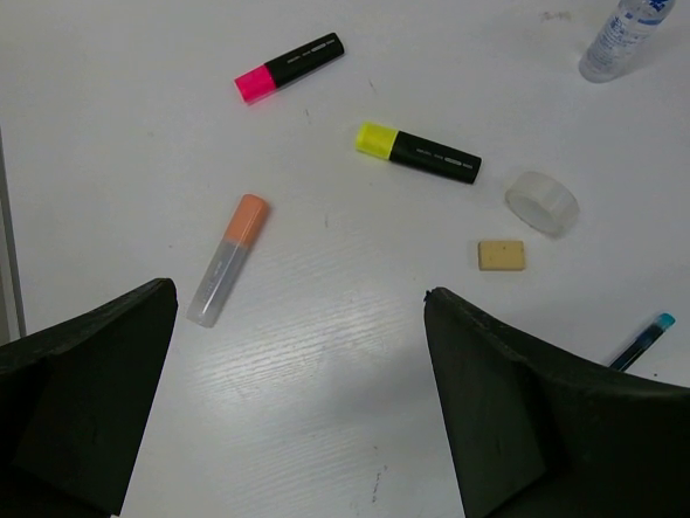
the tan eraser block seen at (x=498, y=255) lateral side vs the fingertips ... Right.
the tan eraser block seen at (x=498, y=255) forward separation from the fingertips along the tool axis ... 0.137 m.
